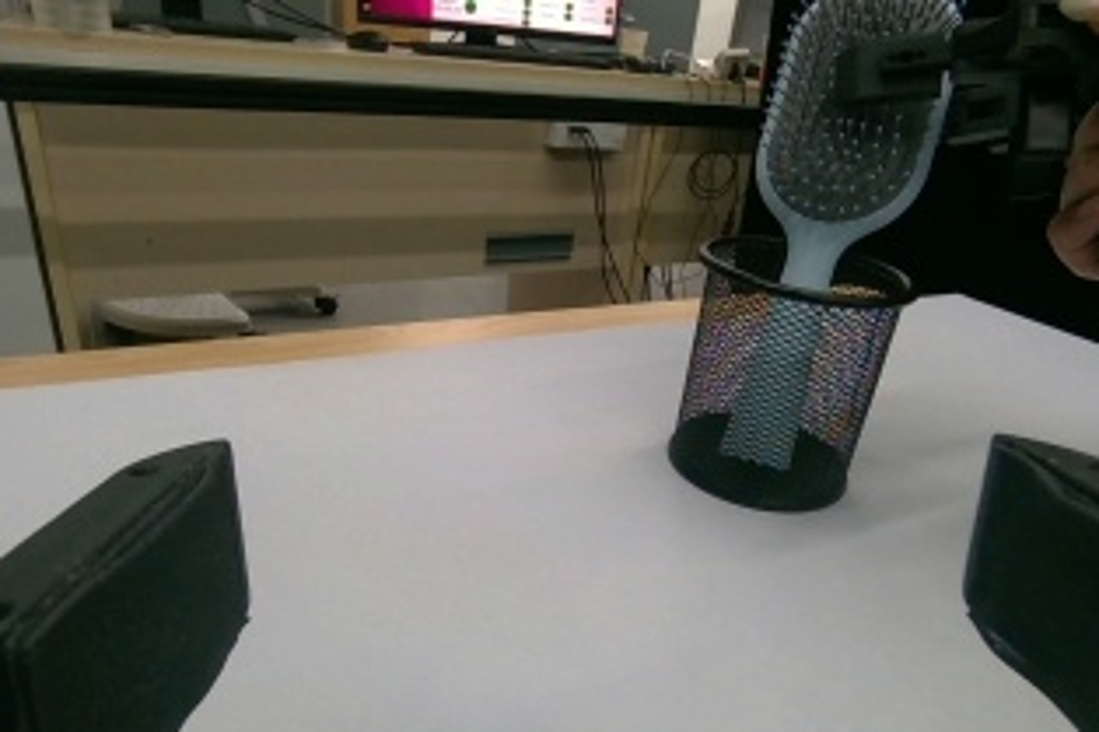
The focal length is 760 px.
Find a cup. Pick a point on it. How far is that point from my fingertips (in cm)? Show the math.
Where the fingertips would meet: at (590, 470), depth ≈ 11.4 cm
Cup: at (789, 348), depth ≈ 29.3 cm
Forward = object depth - fingertip depth = 29.3 - 11.4 = 17.9 cm
Right of the fingertips ≈ 9.2 cm
Down from the fingertips ≈ -3.5 cm
Straight-line distance = sqrt(forward^2 + right^2 + down^2) = sqrt(17.9^2 + 9.2^2 + (-3.5)^2) = 20.4 cm
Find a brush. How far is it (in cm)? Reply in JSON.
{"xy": [841, 152], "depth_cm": 31.3}
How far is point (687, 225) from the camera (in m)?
1.779
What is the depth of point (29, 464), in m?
0.307
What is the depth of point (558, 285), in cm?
191.1
